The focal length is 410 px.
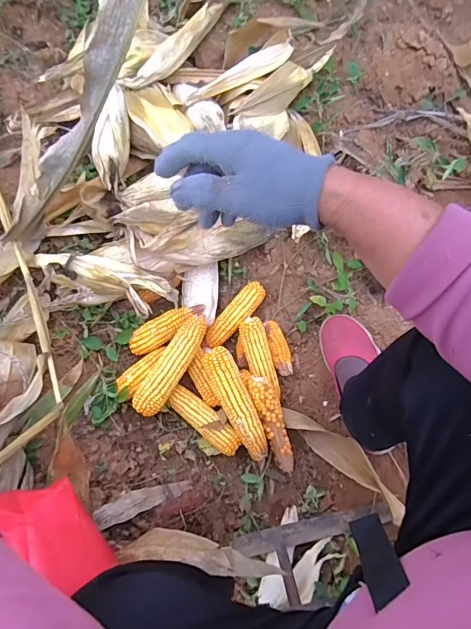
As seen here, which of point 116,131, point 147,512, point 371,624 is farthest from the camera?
point 116,131

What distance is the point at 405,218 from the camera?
0.936 ft

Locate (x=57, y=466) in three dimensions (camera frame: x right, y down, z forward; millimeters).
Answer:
(-258, 220, 596)

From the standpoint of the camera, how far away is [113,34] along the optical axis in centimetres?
46.7

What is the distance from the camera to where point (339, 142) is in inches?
29.61

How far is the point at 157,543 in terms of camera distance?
579 millimetres

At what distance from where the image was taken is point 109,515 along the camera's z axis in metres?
0.608

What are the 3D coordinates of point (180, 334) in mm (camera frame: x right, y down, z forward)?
(-94, 34, 705)

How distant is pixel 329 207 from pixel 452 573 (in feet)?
0.881

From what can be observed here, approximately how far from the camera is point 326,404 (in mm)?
771

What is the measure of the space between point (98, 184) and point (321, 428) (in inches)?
23.87

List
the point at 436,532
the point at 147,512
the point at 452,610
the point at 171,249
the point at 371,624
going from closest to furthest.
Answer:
the point at 452,610 → the point at 371,624 → the point at 436,532 → the point at 147,512 → the point at 171,249

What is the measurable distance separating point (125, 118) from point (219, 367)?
52.7cm

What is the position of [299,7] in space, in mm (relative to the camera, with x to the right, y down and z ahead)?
(130, -628, 840)

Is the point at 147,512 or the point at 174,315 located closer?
the point at 147,512

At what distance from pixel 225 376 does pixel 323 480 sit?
0.898 ft

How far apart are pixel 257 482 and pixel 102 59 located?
68.7 cm

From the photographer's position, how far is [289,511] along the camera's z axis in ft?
2.478

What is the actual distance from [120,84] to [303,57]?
36.5 centimetres

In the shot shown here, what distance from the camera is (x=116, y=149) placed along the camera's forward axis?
787mm

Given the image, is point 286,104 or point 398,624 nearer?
point 398,624

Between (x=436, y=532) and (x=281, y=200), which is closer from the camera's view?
(x=281, y=200)

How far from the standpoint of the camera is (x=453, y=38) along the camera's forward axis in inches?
38.20
